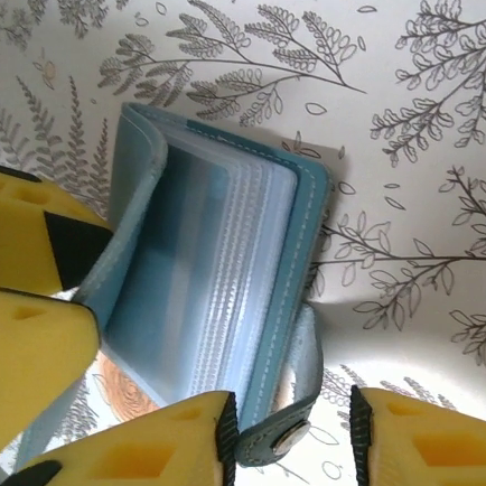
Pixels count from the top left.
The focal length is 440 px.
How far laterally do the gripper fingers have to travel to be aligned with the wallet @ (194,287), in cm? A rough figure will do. Left by 3 cm.
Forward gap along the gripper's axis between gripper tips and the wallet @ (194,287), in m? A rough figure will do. Approx. 0.04 m.
